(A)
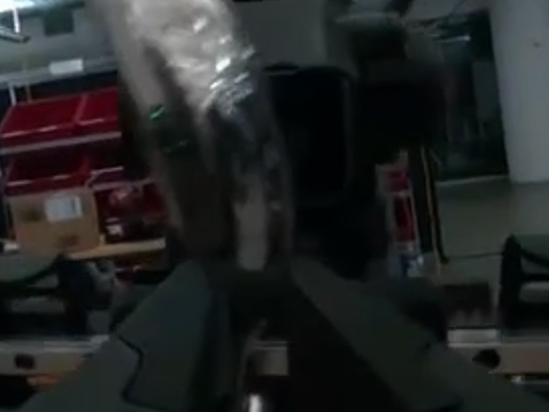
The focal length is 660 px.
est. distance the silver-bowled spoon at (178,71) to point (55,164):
3.84 meters
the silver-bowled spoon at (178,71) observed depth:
0.10 meters
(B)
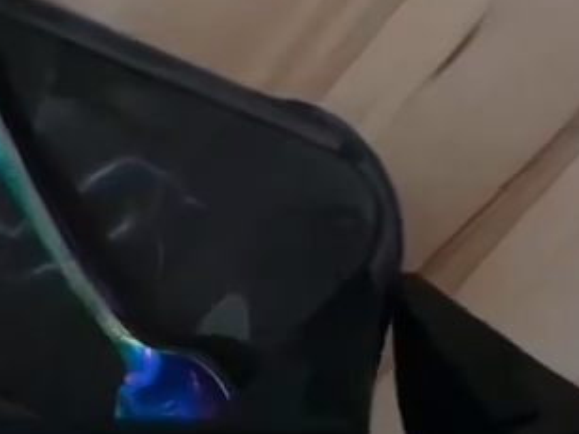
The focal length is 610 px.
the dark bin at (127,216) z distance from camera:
0.20 meters
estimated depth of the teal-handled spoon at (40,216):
0.20 meters
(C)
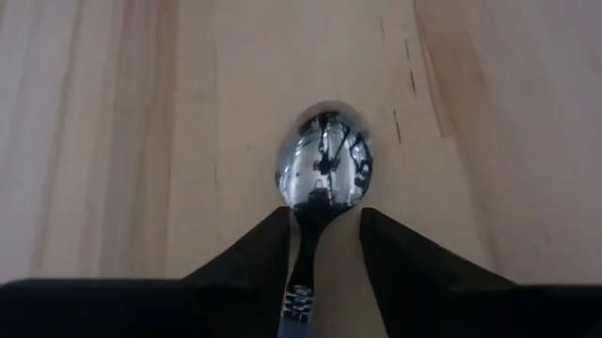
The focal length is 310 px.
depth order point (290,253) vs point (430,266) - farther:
point (290,253)
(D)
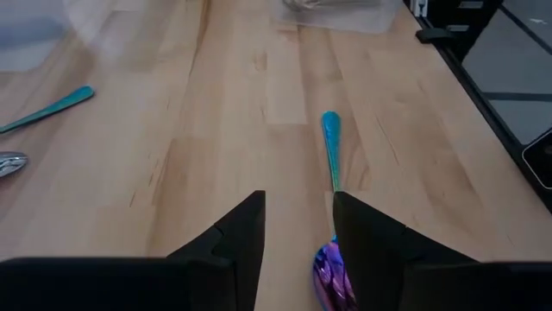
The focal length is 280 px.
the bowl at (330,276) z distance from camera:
0.18 meters
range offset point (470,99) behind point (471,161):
0.06 meters
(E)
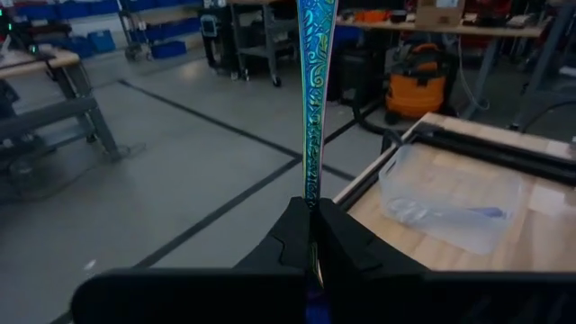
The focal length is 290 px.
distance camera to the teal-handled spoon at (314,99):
0.10 meters
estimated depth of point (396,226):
0.50 meters
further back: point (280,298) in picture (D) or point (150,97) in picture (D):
point (150,97) in picture (D)
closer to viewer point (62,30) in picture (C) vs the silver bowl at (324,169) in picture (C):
the silver bowl at (324,169) in picture (C)
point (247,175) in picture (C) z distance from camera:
0.11 meters
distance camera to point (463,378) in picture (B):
0.07 meters
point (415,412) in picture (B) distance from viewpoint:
0.09 meters
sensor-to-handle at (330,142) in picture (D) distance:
0.27 meters
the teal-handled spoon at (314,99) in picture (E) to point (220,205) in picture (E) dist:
1.85 meters
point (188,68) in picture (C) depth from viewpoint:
0.12 meters
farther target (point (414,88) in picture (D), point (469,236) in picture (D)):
point (414,88) in picture (D)
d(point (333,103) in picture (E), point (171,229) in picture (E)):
2.15 meters
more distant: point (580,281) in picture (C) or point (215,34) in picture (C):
point (215,34) in picture (C)
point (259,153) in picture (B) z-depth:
0.19 meters
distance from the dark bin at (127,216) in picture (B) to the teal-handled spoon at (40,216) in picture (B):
0.03 meters
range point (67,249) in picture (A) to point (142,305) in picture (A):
2.80 meters
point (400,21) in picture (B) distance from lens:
0.18 meters
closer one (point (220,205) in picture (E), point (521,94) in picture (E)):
point (220,205) in picture (E)
